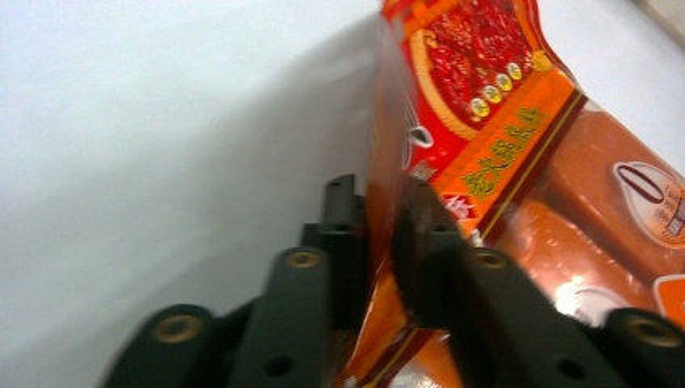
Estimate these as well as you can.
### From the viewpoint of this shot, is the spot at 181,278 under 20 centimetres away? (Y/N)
Y

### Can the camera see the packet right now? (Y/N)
Y

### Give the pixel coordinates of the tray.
no tray in view

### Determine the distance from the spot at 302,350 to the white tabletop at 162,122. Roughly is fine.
9 centimetres

